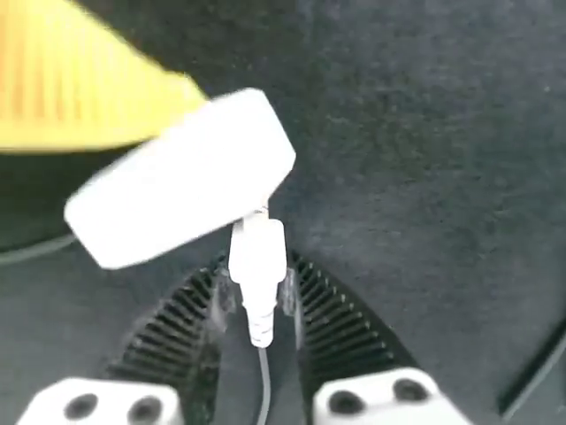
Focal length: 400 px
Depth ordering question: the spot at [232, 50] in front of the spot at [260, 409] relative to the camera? Yes
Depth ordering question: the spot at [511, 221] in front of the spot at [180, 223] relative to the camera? No
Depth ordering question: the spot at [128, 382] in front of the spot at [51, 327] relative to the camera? Yes
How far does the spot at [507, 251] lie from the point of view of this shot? Estimated at 13 centimeters.
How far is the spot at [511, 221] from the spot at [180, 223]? Best guess: 10 centimeters.
